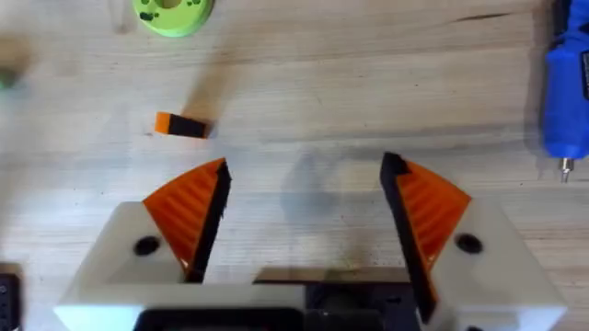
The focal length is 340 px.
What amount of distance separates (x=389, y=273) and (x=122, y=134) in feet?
1.163

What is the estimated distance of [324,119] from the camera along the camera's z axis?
0.385 m

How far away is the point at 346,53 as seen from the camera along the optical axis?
387 millimetres

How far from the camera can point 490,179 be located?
359 millimetres

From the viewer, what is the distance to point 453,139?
0.366 m

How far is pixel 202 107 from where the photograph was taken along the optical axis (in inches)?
15.93

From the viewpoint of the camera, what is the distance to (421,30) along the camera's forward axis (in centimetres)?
37.8

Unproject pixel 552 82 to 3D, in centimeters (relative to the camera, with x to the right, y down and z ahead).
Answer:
(24.9, -7.7, 33.0)

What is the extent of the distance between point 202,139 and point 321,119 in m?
0.143

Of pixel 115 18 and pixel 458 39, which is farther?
pixel 115 18

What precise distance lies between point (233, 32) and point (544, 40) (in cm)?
34.6

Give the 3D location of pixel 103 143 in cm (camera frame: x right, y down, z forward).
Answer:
(-24.1, -2.1, 41.7)

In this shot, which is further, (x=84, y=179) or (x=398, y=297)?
(x=84, y=179)

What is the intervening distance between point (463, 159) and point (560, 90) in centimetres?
10.7

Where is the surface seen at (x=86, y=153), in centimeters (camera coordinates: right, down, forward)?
(-26.4, -1.0, 41.9)

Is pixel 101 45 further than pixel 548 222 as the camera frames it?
Yes

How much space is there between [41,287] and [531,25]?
64.4cm

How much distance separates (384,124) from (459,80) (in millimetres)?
94

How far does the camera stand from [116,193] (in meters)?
0.410

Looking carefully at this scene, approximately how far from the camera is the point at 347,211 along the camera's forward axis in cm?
37.5

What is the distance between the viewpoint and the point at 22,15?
447mm
